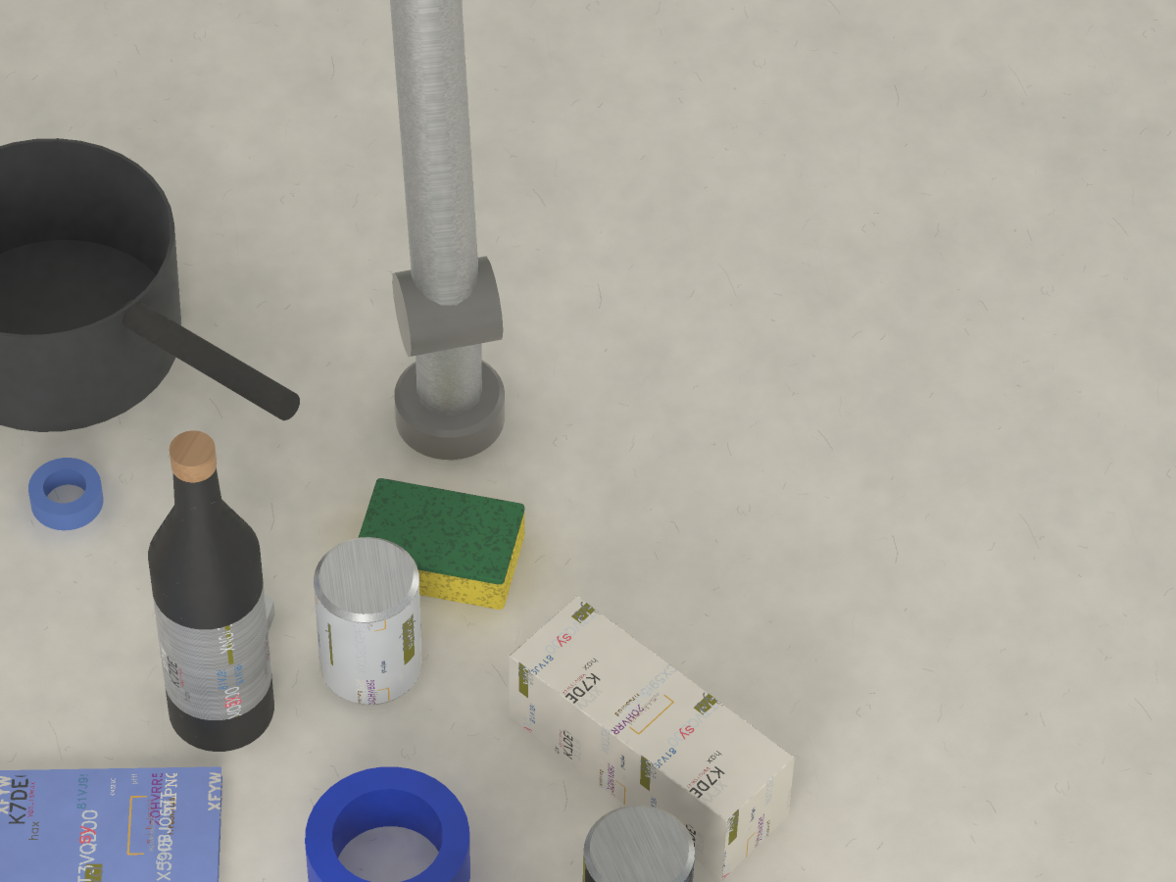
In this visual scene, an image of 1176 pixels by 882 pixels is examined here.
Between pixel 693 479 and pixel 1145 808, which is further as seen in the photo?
pixel 693 479

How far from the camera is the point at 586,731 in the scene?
2.575 meters

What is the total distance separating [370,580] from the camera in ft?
8.485

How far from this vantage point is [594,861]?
244.6cm

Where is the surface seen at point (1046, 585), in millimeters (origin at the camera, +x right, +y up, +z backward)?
(338, -107, -2728)

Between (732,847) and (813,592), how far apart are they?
25.3cm

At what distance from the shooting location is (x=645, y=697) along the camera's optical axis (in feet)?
8.428

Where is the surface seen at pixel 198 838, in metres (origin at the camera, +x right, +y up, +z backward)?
(-0.271, -0.276, -2.568)

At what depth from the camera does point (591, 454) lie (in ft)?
9.182

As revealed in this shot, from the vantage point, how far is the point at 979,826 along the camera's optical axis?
2597 mm

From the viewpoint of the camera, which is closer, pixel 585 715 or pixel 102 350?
pixel 585 715

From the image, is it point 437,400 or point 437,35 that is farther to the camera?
point 437,400

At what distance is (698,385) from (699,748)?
1.287ft

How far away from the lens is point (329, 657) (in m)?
2.623

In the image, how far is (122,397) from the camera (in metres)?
2.802

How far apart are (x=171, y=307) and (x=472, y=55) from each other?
400 millimetres

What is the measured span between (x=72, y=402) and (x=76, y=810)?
35.1 centimetres
